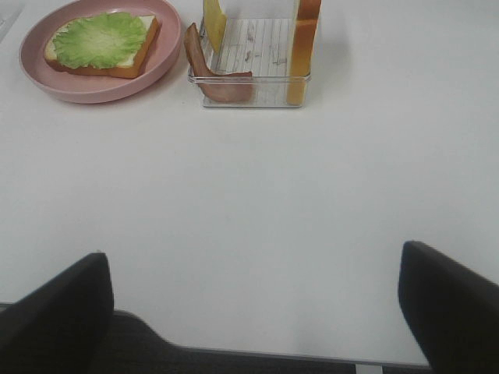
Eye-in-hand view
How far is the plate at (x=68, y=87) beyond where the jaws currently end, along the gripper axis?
Around 0.385 m.
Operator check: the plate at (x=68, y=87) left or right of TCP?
Left.
